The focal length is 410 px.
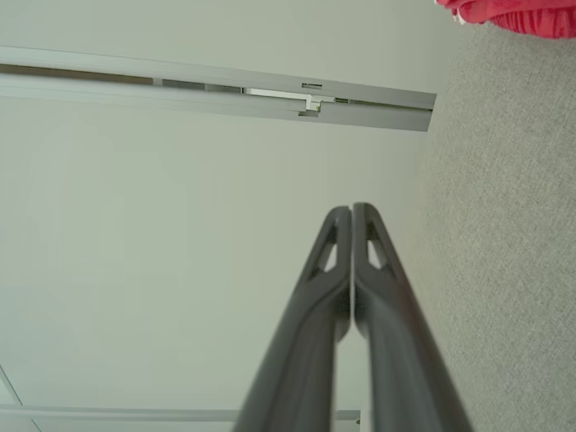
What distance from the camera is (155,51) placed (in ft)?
2.263

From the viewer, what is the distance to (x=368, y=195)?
839mm

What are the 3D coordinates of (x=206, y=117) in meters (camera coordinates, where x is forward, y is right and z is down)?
(0.757, -0.144, -0.177)

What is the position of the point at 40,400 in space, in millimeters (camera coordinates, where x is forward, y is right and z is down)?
(1321, -718, 538)

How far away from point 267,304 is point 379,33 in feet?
2.249

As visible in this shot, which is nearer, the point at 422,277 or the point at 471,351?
the point at 471,351

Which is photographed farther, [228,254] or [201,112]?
[228,254]

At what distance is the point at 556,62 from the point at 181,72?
0.624m

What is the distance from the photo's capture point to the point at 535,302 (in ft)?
0.698

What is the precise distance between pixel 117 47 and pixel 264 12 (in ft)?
0.807

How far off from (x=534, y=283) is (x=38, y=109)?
80.5cm

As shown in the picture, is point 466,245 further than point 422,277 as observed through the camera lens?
No

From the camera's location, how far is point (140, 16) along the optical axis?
65.7 centimetres

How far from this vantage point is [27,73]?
69.8 centimetres

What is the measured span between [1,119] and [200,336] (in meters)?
0.660

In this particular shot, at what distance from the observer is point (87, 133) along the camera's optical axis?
2.543ft

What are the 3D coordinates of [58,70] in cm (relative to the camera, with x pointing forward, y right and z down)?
(69.9, -37.2, -23.8)

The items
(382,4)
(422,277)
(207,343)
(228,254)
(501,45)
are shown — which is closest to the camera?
(501,45)

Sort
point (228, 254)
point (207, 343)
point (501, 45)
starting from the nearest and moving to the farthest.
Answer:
point (501, 45) < point (228, 254) < point (207, 343)

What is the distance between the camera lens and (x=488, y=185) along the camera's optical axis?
0.873 feet

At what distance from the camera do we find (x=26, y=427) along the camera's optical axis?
1.328 metres

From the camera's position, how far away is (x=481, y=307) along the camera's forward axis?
0.884 ft

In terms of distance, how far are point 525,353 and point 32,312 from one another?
1140 millimetres
